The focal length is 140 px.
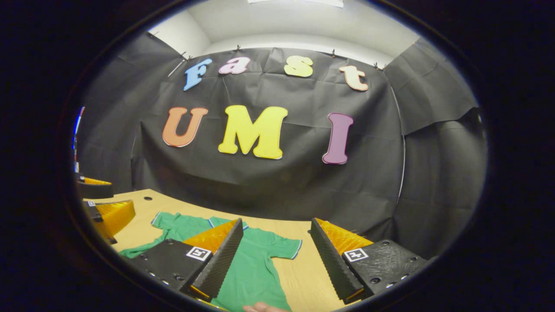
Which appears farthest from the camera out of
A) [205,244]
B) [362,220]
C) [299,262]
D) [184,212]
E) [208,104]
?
[208,104]

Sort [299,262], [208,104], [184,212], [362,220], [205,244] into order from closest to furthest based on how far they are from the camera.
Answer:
[205,244], [299,262], [184,212], [362,220], [208,104]

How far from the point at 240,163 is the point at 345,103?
723 millimetres

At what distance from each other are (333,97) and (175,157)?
3.353 feet

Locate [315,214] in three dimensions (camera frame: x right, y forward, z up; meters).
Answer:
(0.208, 0.702, -0.347)

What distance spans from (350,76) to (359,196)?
925 mm

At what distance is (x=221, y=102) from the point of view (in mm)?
720

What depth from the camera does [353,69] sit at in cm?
72.5

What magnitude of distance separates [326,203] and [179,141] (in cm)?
94.1

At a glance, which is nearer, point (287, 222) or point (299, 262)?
point (299, 262)

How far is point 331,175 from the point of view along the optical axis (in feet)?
2.295

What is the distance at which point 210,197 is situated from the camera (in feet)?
2.199

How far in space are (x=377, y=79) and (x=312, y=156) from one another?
36.18 inches

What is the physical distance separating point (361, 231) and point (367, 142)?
59.9 cm

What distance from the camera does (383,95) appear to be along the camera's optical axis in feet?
2.242

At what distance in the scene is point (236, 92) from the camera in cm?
72.1

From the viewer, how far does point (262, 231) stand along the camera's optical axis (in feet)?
1.607

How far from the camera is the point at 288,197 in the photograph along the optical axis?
2.298 feet

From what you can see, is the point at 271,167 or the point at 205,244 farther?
the point at 271,167

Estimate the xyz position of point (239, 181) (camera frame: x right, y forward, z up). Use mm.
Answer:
(-200, 676, -125)

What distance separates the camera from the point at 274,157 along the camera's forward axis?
0.687 meters

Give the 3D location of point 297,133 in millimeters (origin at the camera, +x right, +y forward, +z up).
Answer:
(95, 696, 155)
